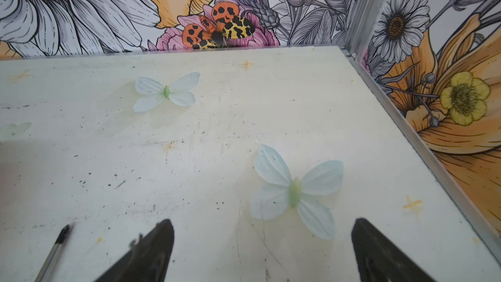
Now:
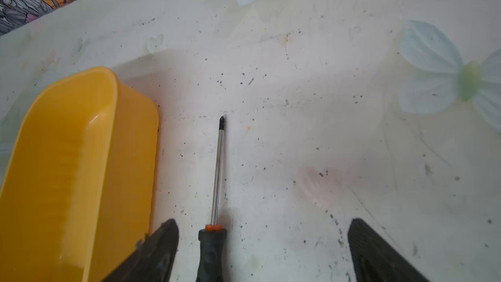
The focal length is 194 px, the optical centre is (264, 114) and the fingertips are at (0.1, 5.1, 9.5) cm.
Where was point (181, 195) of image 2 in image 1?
out of view
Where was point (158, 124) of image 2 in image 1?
out of view
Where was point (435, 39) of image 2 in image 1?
[276, 159]
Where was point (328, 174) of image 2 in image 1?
out of view
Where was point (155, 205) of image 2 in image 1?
out of view
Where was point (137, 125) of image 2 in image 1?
out of view
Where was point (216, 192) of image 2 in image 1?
out of view
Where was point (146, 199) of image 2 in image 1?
out of view
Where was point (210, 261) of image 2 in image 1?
out of view
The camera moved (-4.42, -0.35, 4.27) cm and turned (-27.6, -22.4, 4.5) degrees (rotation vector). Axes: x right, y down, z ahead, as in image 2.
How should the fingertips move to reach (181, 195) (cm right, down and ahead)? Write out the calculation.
Same point in image 1: out of view, so can't triangulate
Estimated depth ≈ 20.9 cm
Right of the camera ≈ -9.0 cm
Down from the camera ≈ 8.2 cm
Offset = (right, down, depth) − fingertips = (-9.0, 8.2, 20.9) − (0.1, 5.1, 9.5) = (-9.1, 3.1, 11.4) cm
Between the fingers? no
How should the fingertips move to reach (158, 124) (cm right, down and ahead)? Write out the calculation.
Same point in image 1: out of view, so can't triangulate
Estimated depth ≈ 23.9 cm
Right of the camera = (x − centre x) × depth / focal length = (158 − 264) × 23.9 / 194 = -13.1 cm
Down from the camera = (y − centre y) × depth / focal length = (124 − 114) × 23.9 / 194 = 1.2 cm
Offset = (right, down, depth) − fingertips = (-13.1, 1.2, 23.9) − (0.1, 5.1, 9.5) = (-13.2, -3.9, 14.4) cm
Between the fingers? no
